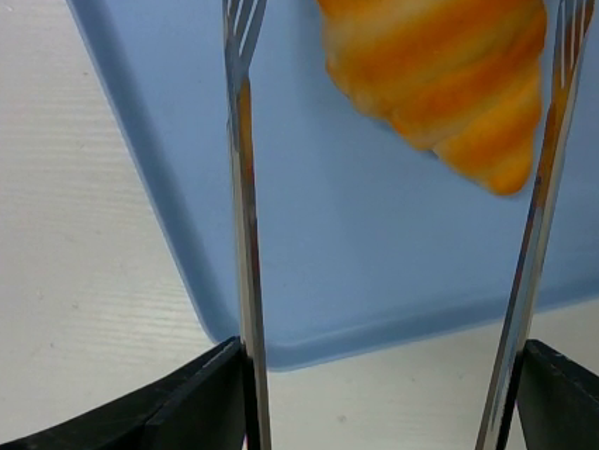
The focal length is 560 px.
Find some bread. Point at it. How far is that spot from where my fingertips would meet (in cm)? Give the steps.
Where the fingertips would meet: at (381, 349), depth ≈ 14.9 cm
Bread: at (435, 20), depth ≈ 17.3 cm
Forward = object depth − fingertip depth = 17.3 − 14.9 = 2.4 cm
Right of the fingertips ≈ 1.7 cm
Down from the fingertips ≈ -10.0 cm
Total distance = √(forward² + right² + down²) = √(2.4² + 1.7² + (-10.0)²) = 10.4 cm
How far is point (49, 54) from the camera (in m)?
0.226
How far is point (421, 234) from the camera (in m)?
0.244
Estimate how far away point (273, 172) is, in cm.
23.7
